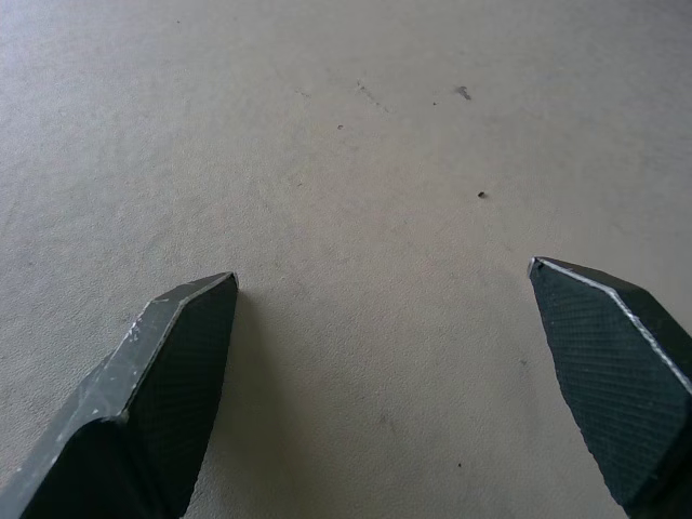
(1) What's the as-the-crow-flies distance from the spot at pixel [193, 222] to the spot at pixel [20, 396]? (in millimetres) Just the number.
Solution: 54
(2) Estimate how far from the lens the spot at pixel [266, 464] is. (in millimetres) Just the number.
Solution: 83
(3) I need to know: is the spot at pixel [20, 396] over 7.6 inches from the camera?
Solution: No
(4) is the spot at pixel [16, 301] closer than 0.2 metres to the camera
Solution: Yes
